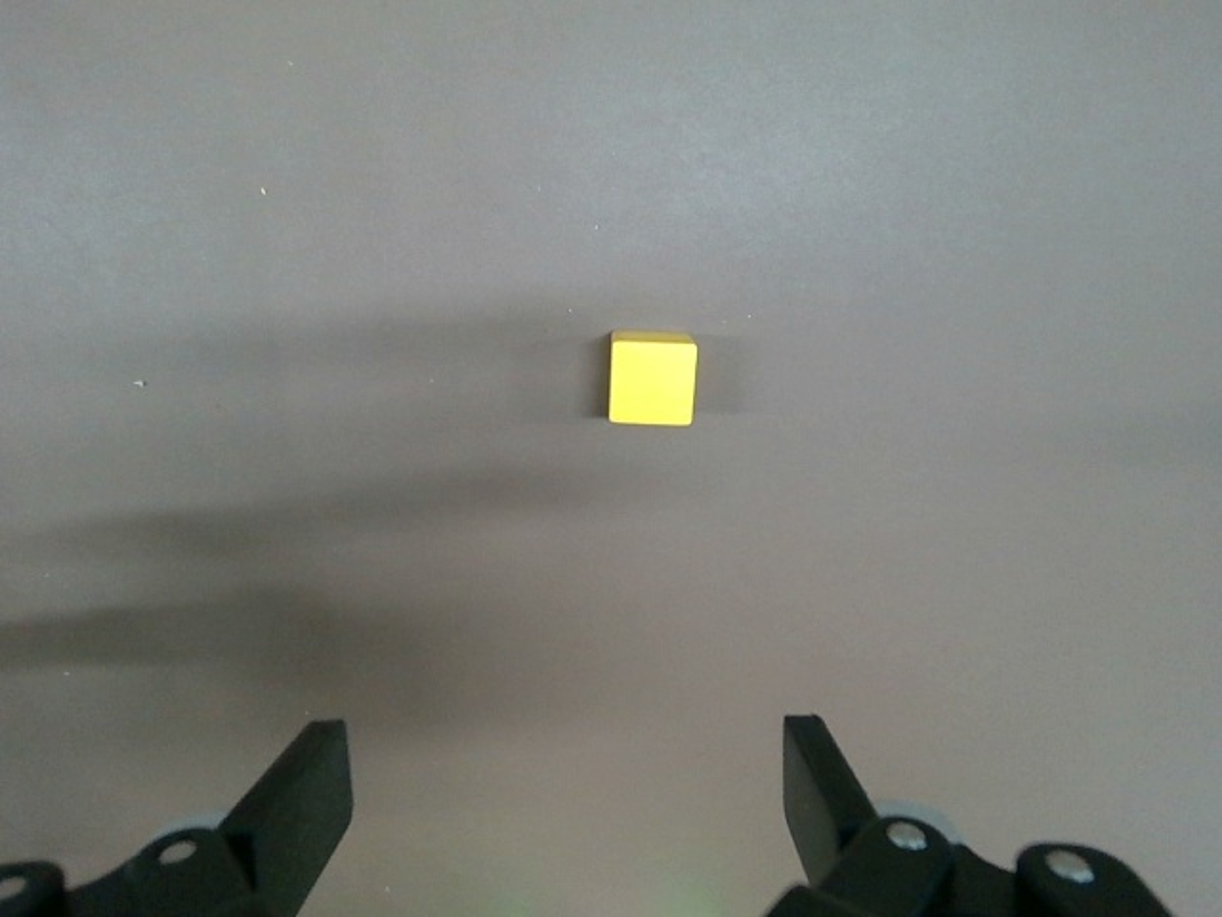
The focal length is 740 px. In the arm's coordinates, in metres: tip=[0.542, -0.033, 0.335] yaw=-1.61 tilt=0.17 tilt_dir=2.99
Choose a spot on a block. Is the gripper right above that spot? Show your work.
Block: pixel (653, 381)
Going straight down, the gripper lands at: (602, 408)
Gap right in the image ≈ 0.032 m
Gap up in the image ≈ 0.024 m
Image right, in the arm's axes = (cos(yaw), sin(yaw)) = (cos(-1.61), sin(-1.61)) = (-0.039, -0.999)
Image up, in the arm's axes = (-sin(yaw), cos(yaw)) = (0.999, -0.039)
Move = gap right × image right + gap up × image up = 0.032 × (-0.039, -0.999) + 0.024 × (0.999, -0.039) = (0.023, -0.033) m
New position = tip + move = (0.542, -0.033) + (0.023, -0.033) = (0.565, -0.066) m
Length of the move = √(0.023² + (-0.033)²) = 0.040 m
Lined up (within 0.02 m)? 0.040 ≥ 0.02, so no
